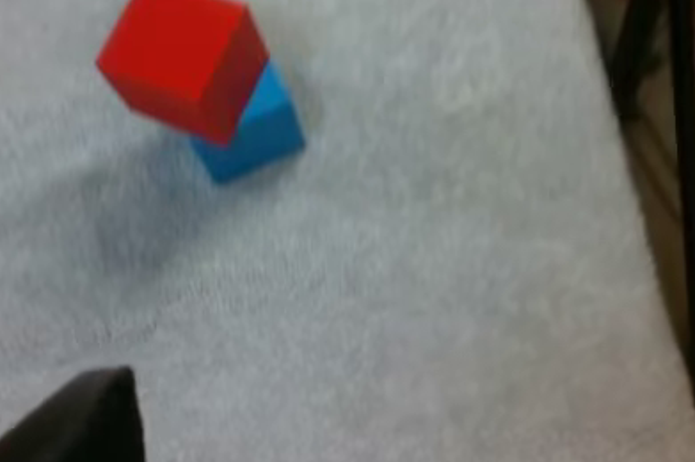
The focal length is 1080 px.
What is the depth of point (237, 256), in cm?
42.1
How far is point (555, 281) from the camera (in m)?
0.415
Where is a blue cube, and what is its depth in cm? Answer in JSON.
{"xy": [267, 135], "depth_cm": 41.6}
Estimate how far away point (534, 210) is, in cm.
42.6
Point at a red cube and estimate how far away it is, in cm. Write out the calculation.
Position in the image: (183, 55)
Opposite edges: (118, 23), (253, 87)
Size in the image = sqrt((253 - 118)^2 + (87 - 23)^2) = 149 px
True size ≈ 5.3 cm
Depth = focal length * true size / size in the image = 1080 * 5.3 / 149 = 38.4 cm
